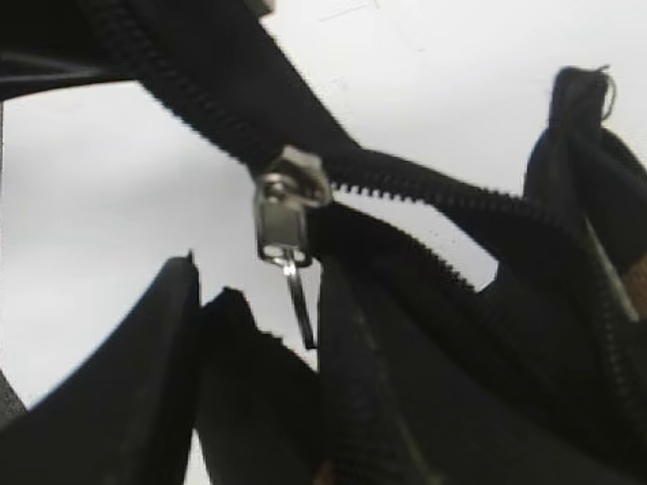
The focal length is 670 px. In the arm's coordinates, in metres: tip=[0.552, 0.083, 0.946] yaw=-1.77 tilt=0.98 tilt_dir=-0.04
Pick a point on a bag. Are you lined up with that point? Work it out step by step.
Bag: at (535, 397)
Spot straight below the gripper: (356, 455)
Offset right in the picture ~ 0.044 m
Offset up in the picture ~ -0.017 m (as if seen from straight overhead; perspective puts the point's pixel above the landing spot)
Picture right, in the arm's axes = (cos(yaw), sin(yaw)) = (cos(-1.77), sin(-1.77)) = (-0.198, -0.980)
Picture up, in the arm's axes = (-sin(yaw), cos(yaw)) = (0.980, -0.198)
Move = offset right * picture right + offset up * picture up = 0.044 * (-0.198, -0.980) + (-0.017) * (0.980, -0.198) = (-0.025, -0.040) m
Target = tip + move = (0.552, 0.083) + (-0.025, -0.040) = (0.527, 0.043) m
Length of the move = sqrt((-0.025)**2 + (-0.040)**2) = 0.047 m
Lined up (within 0.02 m)? 0.047 >= 0.02, so no
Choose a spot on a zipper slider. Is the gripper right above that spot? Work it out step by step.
Zipper slider: at (294, 183)
Spot straight below the gripper: (356, 455)
Offset right in the picture ~ 0.013 m (as if seen from straight overhead; perspective puts the point's pixel left of the landing spot)
Offset up in the picture ~ 0.005 m
Picture right, in the arm's axes = (cos(yaw), sin(yaw)) = (cos(-1.77), sin(-1.77)) = (-0.198, -0.980)
Picture up, in the arm's axes = (-sin(yaw), cos(yaw)) = (0.980, -0.198)
Move = offset right * picture right + offset up * picture up = 0.013 * (-0.198, -0.980) + 0.005 * (0.980, -0.198) = (0.002, -0.014) m
Target = tip + move = (0.552, 0.083) + (0.002, -0.014) = (0.554, 0.069) m
Length of the move = sqrt(0.002**2 + (-0.014)**2) = 0.014 m
Lined up (within 0.02 m)? 0.014 < 0.02, so yes
